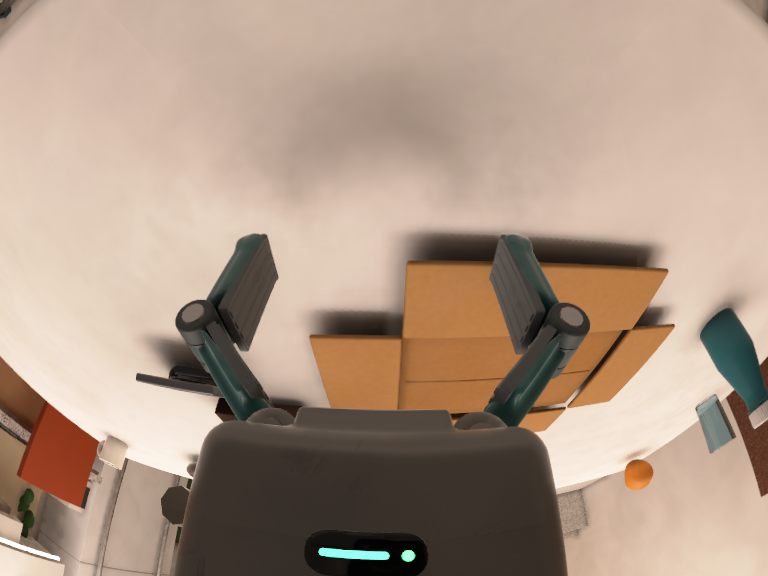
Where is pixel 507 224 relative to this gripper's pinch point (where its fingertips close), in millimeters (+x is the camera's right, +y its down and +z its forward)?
(66, -20, 25)

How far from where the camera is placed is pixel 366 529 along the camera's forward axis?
41 millimetres

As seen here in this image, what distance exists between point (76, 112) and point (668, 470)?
2203 millimetres

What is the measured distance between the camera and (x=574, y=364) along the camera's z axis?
0.237 m

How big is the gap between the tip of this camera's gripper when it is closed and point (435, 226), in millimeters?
43

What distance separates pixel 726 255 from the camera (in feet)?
0.532

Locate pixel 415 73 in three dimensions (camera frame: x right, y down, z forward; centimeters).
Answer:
(1.3, -8.8, 11.1)

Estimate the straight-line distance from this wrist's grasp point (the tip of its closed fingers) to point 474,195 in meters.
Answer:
0.057

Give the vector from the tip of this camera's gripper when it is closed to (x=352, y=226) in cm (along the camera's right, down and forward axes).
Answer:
(-1.6, -1.8, 2.9)

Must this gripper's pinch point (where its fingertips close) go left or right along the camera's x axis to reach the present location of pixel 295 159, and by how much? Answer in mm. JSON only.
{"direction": "left", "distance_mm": 41}

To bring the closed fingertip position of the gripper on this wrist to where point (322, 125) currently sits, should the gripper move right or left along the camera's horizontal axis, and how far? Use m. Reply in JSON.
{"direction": "left", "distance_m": 0.027}

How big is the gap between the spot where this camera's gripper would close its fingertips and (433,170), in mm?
47

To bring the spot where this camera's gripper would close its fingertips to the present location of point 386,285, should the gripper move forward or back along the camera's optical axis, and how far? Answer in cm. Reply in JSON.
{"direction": "forward", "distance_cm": 5.7}

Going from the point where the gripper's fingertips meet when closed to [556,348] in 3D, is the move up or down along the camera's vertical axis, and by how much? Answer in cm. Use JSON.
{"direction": "down", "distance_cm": 3.3}

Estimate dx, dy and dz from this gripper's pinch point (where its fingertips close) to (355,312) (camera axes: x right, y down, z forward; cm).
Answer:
(-1.8, 3.0, 7.4)

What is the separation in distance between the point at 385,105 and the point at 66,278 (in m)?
0.305

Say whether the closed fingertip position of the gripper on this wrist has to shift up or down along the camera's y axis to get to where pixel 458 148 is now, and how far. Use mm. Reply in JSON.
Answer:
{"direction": "up", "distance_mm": 49}

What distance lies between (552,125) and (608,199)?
0.193 ft

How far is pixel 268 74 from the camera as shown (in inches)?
4.33

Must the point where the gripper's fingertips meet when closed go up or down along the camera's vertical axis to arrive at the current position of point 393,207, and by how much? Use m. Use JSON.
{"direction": "up", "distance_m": 0.026}
